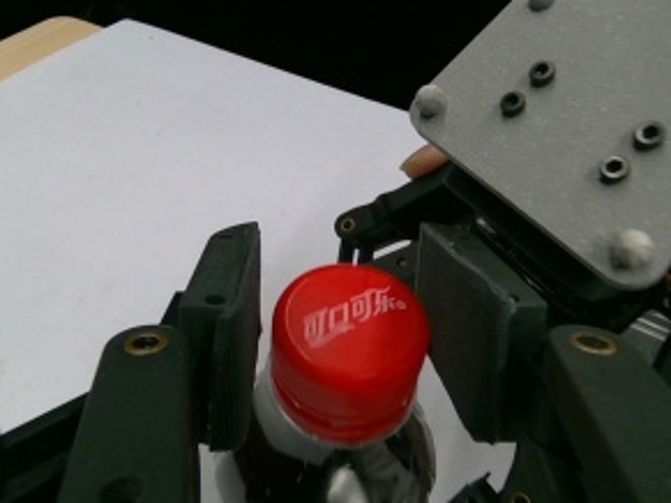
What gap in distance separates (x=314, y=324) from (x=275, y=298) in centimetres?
23.1

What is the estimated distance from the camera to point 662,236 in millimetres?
83

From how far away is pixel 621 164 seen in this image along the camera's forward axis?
87mm

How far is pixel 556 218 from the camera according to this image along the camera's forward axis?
3.50 inches

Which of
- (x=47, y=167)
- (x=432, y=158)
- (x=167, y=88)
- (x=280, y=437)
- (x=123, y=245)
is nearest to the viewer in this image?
(x=280, y=437)

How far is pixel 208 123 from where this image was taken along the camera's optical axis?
0.44 metres

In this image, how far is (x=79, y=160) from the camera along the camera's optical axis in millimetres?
384

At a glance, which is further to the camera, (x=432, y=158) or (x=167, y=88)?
(x=167, y=88)

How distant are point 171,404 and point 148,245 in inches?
11.95

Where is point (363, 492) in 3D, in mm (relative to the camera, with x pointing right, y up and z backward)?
(7, -59, -122)

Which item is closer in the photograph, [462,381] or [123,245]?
[462,381]

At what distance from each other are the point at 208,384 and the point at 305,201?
325 mm

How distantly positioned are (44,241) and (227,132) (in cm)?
17.9

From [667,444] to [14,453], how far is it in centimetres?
7.7

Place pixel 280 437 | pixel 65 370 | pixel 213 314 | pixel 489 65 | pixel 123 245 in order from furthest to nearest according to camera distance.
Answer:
pixel 123 245 > pixel 65 370 > pixel 280 437 > pixel 489 65 > pixel 213 314

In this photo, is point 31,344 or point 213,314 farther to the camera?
point 31,344

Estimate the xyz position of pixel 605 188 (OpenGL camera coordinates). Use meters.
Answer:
(0.046, 0.011, -0.088)

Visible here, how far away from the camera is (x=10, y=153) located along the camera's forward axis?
1.235 ft

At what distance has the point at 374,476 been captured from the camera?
123mm

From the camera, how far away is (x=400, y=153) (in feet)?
1.51

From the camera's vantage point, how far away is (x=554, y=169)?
0.09 m

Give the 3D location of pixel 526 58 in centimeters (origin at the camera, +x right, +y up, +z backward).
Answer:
(3.7, 3.7, -9.9)
